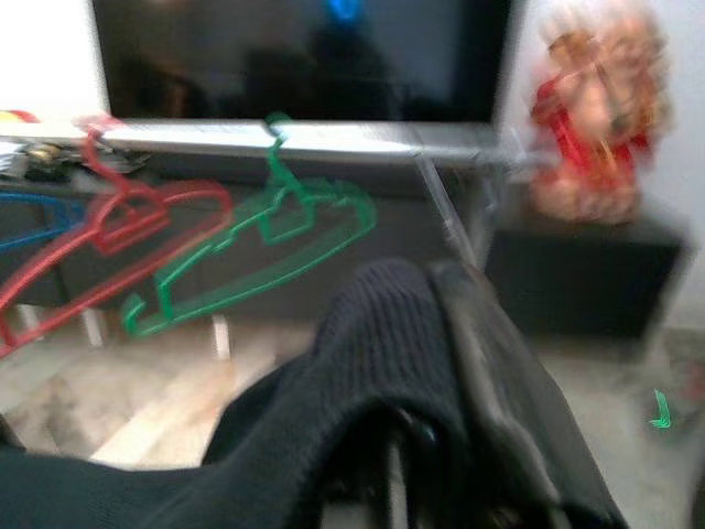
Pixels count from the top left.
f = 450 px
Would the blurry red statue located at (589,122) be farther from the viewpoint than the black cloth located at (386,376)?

Yes

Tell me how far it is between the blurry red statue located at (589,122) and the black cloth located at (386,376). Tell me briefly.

My estimate is 112.9 cm.

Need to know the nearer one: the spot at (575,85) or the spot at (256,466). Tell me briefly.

The spot at (256,466), by the look of it.

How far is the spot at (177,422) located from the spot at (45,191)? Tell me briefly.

roughly 65.0 cm

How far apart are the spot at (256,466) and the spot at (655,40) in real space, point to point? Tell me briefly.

Around 140.1 cm.

